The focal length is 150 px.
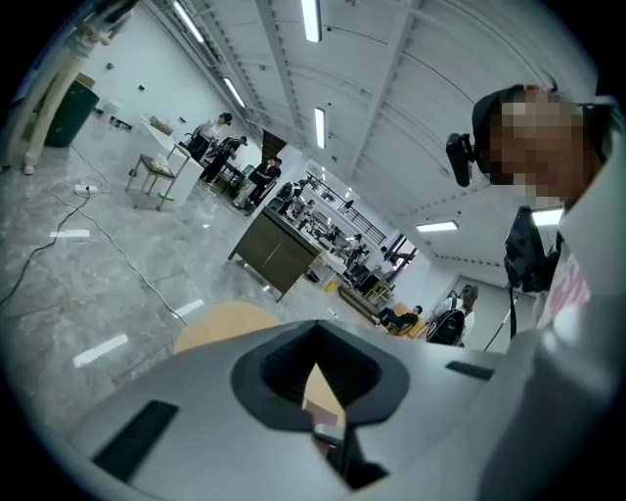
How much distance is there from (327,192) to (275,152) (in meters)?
1.862

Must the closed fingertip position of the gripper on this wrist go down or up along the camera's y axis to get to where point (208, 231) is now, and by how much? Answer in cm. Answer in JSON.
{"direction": "up", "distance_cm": 26.1}

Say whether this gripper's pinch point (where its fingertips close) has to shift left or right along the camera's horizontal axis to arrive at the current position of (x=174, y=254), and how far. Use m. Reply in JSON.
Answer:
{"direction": "left", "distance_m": 1.029}

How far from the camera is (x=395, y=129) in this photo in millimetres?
1485

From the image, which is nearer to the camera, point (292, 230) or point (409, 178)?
point (292, 230)

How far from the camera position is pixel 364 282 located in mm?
3802

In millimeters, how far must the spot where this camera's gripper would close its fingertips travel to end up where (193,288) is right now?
1076

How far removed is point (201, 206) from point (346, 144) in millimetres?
2751

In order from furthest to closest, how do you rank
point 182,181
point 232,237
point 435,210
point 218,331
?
point 435,210 > point 232,237 > point 182,181 > point 218,331

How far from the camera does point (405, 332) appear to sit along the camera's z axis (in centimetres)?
274.4

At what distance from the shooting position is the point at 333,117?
203.6 centimetres

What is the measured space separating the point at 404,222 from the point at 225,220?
3855mm

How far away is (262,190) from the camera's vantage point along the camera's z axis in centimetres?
344.6

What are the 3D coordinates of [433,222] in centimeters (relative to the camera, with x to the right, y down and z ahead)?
(222.3, -48.4, 222.7)

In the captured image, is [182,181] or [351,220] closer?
[182,181]

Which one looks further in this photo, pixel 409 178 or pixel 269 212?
pixel 409 178

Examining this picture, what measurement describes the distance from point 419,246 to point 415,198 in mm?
1559

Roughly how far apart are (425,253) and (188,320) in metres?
4.549

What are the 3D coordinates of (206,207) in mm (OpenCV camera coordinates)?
(-1583, -627, 1940)

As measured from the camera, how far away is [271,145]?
3.606 meters

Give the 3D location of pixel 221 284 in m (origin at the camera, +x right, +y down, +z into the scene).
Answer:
(-0.709, 0.278, 1.053)

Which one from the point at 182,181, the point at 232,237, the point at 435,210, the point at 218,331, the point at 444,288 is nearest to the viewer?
the point at 218,331

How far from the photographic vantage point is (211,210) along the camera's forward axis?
2004mm

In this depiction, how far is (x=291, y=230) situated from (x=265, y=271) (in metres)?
0.473

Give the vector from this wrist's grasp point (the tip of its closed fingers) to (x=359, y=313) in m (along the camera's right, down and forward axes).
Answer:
(1.097, 1.430, 3.054)

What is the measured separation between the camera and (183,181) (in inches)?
52.12

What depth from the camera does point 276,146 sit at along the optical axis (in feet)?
11.806
